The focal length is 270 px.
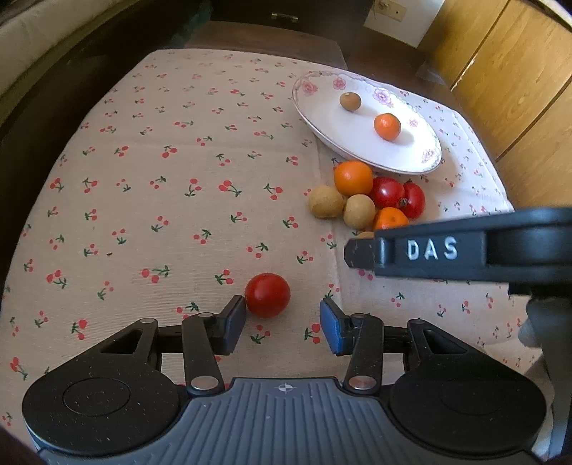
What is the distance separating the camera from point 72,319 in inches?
5.21

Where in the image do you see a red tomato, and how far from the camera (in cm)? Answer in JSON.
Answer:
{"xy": [267, 295], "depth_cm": 15.5}

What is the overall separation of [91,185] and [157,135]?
3.11 inches

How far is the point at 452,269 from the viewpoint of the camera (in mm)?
74

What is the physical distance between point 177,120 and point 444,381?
28.3 cm

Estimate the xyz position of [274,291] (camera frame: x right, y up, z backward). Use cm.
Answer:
(-0.7, -2.9, -15.7)

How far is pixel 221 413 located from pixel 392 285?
185 millimetres

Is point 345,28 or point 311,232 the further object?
point 345,28

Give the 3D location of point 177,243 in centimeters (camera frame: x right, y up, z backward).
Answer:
(-7.6, -0.1, -17.9)

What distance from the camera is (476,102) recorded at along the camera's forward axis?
28.07 inches

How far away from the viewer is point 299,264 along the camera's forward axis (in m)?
0.20

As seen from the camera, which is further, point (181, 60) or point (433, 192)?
point (181, 60)

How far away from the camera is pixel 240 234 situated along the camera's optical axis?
195 millimetres

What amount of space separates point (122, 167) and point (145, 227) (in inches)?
2.64

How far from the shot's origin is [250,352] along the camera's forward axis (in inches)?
6.26

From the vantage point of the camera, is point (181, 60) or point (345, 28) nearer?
point (181, 60)

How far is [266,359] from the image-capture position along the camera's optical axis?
6.25 inches

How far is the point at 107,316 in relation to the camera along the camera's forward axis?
0.14 metres
